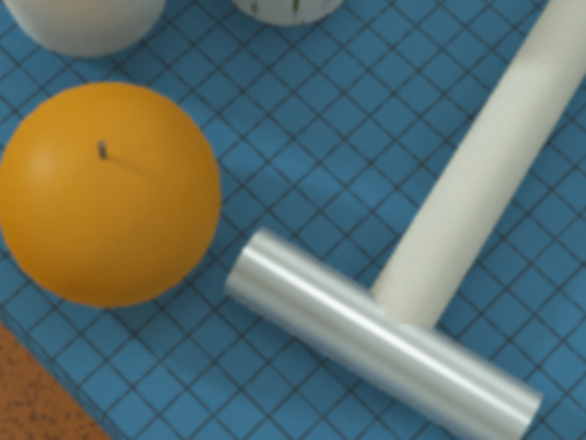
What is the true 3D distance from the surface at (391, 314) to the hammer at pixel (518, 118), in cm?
8.6 centimetres
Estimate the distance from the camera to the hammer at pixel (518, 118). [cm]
58.1 centimetres
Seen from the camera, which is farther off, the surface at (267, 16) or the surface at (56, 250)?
the surface at (267, 16)
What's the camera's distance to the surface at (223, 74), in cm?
60.9 centimetres
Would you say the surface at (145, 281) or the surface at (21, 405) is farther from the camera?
the surface at (21, 405)
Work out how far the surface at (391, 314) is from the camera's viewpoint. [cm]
55.4 centimetres
